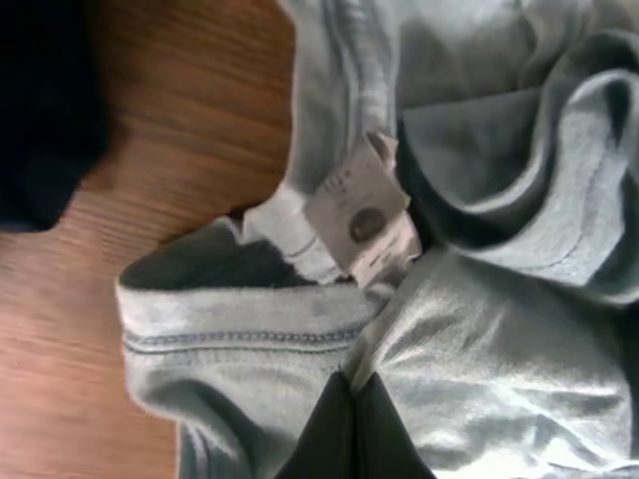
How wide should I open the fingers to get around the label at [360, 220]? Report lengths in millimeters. 23
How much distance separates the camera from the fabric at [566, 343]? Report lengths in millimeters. 121
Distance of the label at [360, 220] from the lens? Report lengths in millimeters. 106
